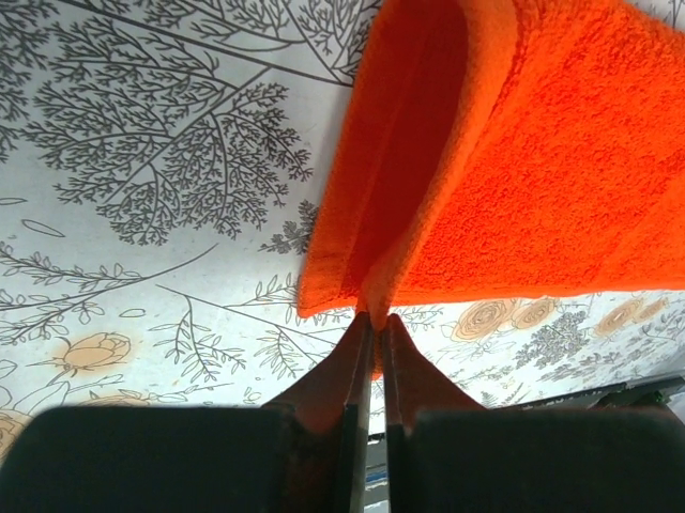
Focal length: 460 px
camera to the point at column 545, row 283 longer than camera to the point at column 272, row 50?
Yes.
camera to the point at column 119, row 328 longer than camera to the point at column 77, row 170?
Yes.
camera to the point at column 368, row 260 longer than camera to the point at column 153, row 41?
Yes.
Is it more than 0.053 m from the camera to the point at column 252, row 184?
Yes.
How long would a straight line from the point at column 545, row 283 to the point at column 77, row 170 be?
About 0.200 m apart.
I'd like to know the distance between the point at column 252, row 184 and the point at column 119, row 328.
About 0.065 m.
